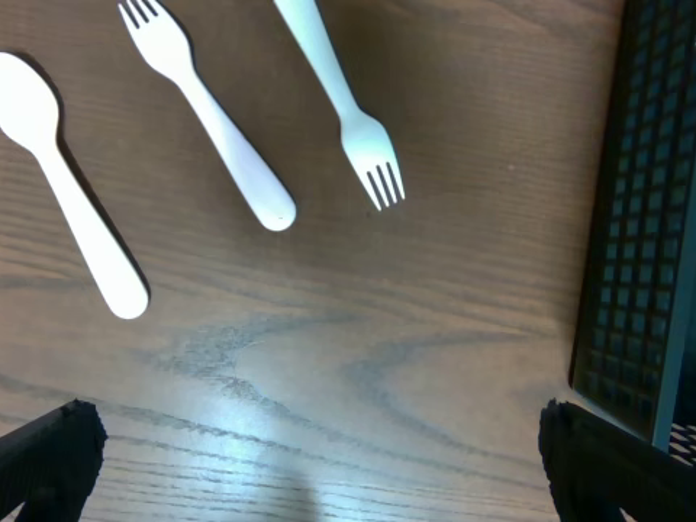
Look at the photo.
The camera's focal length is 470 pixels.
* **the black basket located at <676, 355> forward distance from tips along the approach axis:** 9 cm.
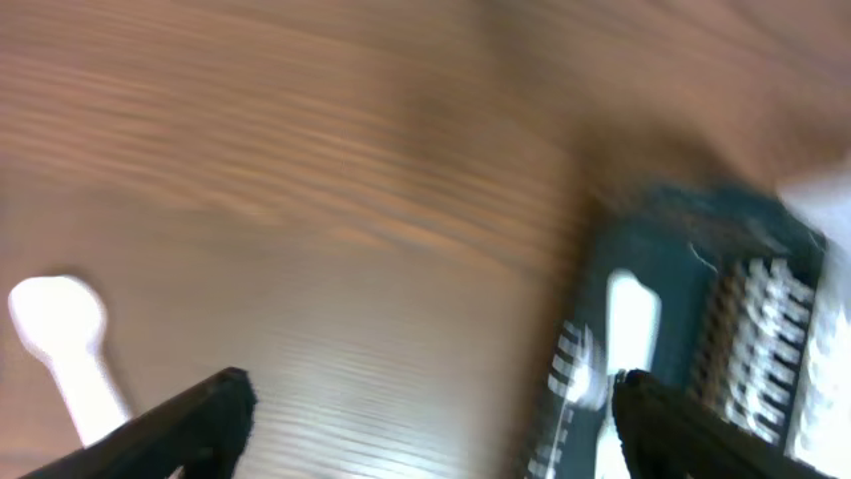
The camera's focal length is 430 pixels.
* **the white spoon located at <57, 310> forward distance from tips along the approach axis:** 17 cm.
